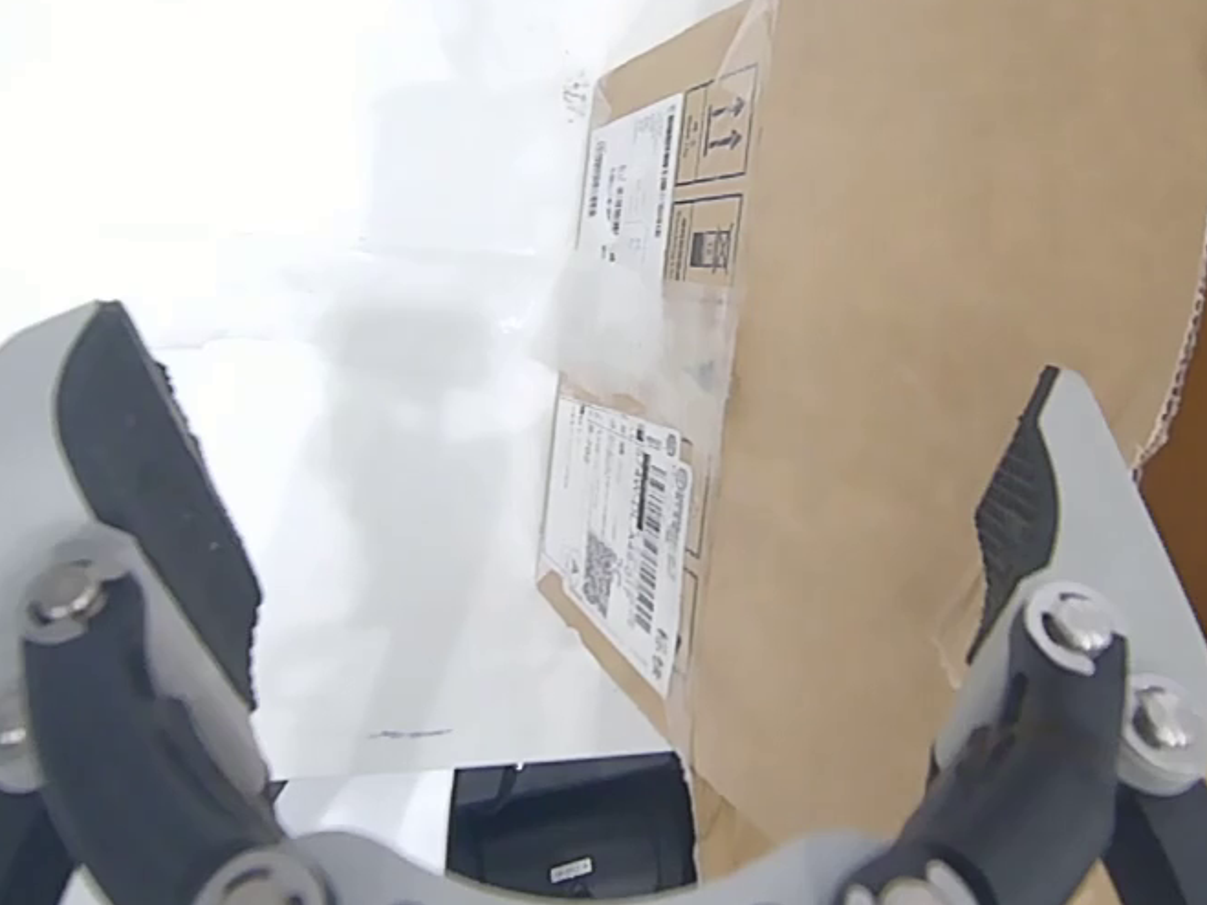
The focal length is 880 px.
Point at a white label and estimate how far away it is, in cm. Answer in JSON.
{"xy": [630, 167], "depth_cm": 34.3}
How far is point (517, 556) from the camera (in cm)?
40.7
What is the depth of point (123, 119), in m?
0.333
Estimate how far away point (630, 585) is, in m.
0.300
